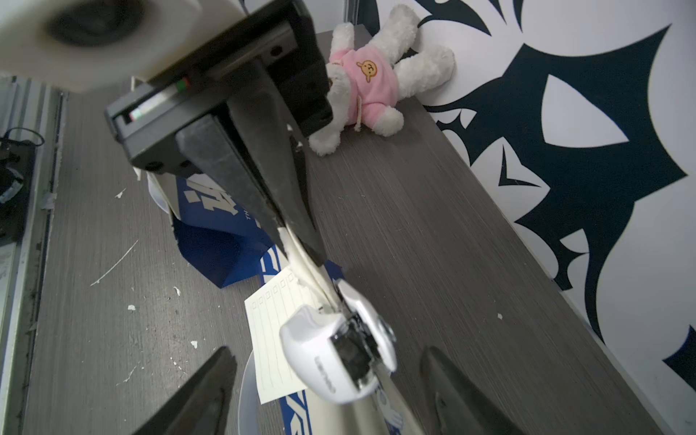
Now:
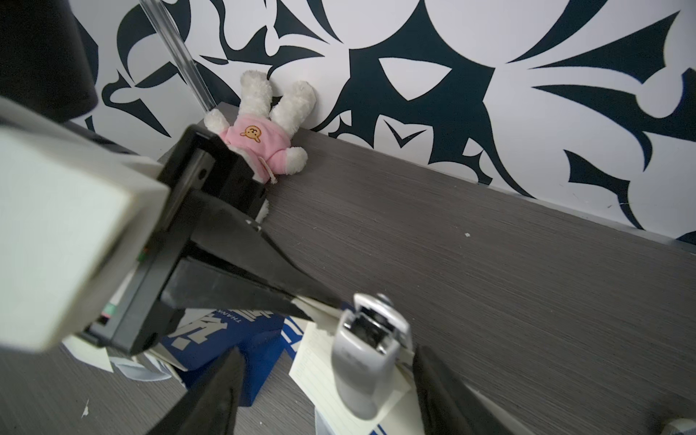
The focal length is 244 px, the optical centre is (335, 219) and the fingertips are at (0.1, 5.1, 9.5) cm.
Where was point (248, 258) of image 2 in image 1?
[264, 157]
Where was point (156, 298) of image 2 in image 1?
[172, 132]
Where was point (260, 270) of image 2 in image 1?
[268, 176]
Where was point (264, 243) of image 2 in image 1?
[288, 155]
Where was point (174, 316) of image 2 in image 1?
[189, 166]
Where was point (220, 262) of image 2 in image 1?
[240, 144]
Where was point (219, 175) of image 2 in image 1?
[290, 65]
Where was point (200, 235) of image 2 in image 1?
[236, 104]
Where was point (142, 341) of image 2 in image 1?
[146, 161]
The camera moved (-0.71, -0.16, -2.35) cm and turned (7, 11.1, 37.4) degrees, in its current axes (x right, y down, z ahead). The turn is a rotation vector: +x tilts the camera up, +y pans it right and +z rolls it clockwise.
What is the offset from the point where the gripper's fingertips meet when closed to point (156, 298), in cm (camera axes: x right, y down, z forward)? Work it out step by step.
Same point in image 1: (172, 132)
Lens distortion: small
Without the rotation = (172, 132) rotated by (-7, -11.1, -37.4) degrees = (82, 302)
Disparity in x = 82 - 156 = -74 px
Pixels from centre = 82 - 335 = -253 px
Depth = (focal length * move right - pixels from centre * move ahead) / disparity = (244 * (-0.71) - (-253) * (-2.35)) / (-74) = (-173.24 - 594.55) / (-74) = -767.79 / (-74) = 10.4 cm
Right of the camera ≈ -7.6 cm
Down from the camera ≈ 3.1 cm
Offset = (right, down, depth) - fingertips = (-7.6, 3.1, 10.4) - (0.1, 5.1, 9.5) = (-7.7, -2.0, 0.9) cm
Between the fingers? no
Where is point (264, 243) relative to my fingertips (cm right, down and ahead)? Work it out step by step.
Same point in image 1: (288, 155)
Lens distortion: small, but non-square pixels can throw off triangulation
Depth by eye ≈ 11.8 cm
Right of the camera = (x - centre x) * depth / focal length = (264 - 335) * 11.8 / 244 = -3.4 cm
Down from the camera = (y - centre y) * depth / focal length = (243 - 219) * 11.8 / 244 = 1.2 cm
Offset = (right, down, depth) - fingertips = (-3.4, 1.2, 11.8) - (0.1, 5.1, 9.5) = (-3.5, -3.9, 2.3) cm
Between the fingers? no
